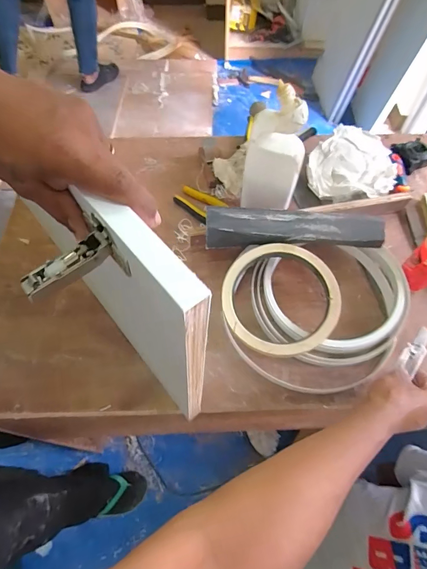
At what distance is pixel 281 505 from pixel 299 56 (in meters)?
2.55

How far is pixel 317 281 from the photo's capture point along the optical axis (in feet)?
2.06

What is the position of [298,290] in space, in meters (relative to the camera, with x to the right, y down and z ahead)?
(0.153, 0.011, 0.625)

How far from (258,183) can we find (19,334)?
1.596ft

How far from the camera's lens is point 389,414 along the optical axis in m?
0.40

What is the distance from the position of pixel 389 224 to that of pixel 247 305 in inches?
13.50

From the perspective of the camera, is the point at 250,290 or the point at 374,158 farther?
the point at 374,158

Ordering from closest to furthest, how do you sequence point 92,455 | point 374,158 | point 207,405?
point 207,405, point 374,158, point 92,455

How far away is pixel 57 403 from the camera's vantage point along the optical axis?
1.707 ft

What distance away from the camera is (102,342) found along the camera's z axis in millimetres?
576

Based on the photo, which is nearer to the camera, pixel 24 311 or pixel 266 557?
pixel 266 557

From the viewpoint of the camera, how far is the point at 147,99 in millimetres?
2020

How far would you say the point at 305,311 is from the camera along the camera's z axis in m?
0.61

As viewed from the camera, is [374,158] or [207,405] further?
[374,158]

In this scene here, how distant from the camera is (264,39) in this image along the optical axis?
219.3cm

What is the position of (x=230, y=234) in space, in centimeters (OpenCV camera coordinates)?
(2.8, -8.4, 57.6)

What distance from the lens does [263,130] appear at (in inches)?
20.39

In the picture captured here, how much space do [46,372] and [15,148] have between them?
41.5cm

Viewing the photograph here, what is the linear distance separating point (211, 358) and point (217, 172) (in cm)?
36.9

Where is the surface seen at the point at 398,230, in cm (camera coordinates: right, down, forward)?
(36.7, -10.6, 69.0)

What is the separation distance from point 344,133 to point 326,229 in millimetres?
254

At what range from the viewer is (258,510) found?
10.94 inches

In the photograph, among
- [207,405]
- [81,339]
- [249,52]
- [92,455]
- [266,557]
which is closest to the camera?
[266,557]
